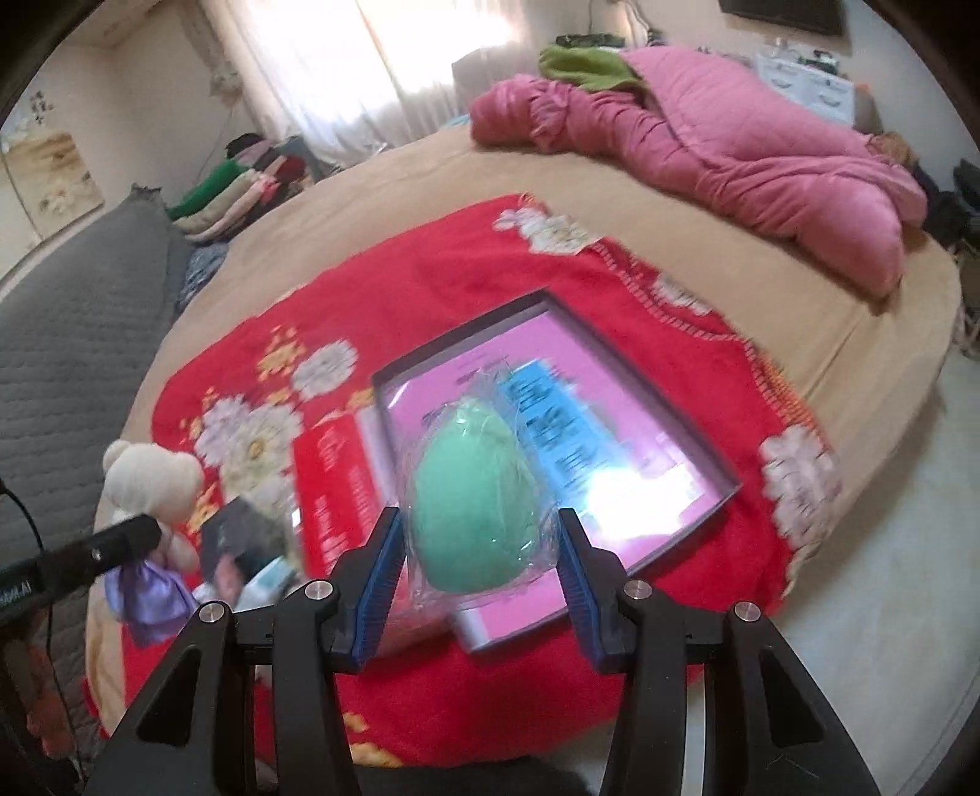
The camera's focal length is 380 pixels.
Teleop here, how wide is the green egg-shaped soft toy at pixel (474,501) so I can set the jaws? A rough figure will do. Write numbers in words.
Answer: four centimetres
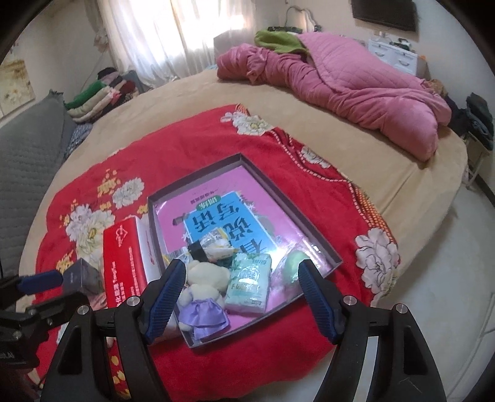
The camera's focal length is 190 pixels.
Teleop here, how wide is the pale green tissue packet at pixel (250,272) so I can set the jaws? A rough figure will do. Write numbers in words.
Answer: five centimetres
